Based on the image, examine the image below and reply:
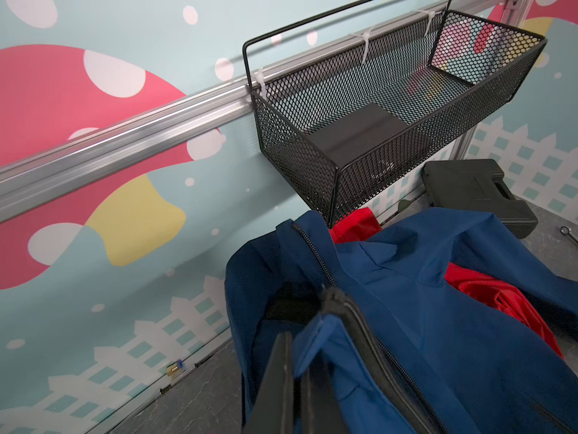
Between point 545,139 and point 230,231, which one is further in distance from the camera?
point 545,139

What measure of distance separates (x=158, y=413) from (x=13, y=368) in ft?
0.748

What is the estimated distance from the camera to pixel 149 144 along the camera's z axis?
0.243 m

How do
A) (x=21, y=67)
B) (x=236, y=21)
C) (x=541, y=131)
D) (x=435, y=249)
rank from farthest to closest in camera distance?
(x=541, y=131)
(x=435, y=249)
(x=236, y=21)
(x=21, y=67)

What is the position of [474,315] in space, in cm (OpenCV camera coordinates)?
(27.0, 13.3, 34.7)

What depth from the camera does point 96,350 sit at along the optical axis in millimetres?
380

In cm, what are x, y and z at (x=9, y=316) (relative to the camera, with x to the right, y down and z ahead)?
(-31.5, 10.5, 28.4)

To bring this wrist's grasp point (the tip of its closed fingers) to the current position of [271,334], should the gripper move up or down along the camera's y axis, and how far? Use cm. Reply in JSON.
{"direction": "down", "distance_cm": 3.9}

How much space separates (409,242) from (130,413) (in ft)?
1.922

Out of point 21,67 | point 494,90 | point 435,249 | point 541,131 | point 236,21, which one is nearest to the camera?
point 21,67

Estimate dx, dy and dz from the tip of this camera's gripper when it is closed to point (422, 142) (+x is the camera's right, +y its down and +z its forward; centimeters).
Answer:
(14.3, -12.4, 16.2)

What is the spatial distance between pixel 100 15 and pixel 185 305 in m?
0.388

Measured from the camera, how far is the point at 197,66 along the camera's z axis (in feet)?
0.877

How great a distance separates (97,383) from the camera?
0.413 metres

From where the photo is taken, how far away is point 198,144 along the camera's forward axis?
12.29 inches

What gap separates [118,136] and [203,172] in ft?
0.382

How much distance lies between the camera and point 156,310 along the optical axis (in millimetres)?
410

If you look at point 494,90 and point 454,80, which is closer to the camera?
point 494,90

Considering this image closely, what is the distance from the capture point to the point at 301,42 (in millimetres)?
320

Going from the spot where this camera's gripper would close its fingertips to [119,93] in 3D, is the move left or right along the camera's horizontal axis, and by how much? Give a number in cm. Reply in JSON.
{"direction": "left", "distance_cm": 17.0}

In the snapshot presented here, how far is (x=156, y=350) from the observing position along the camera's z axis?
45.5 cm

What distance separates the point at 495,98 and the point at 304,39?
267 millimetres

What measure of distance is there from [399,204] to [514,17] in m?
0.466

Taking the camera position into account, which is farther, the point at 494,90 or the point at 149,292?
the point at 149,292

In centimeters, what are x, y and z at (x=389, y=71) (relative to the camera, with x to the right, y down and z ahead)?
(16.4, -22.1, 38.3)

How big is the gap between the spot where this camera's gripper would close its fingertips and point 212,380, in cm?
46.5

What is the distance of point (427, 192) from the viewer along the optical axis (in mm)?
677
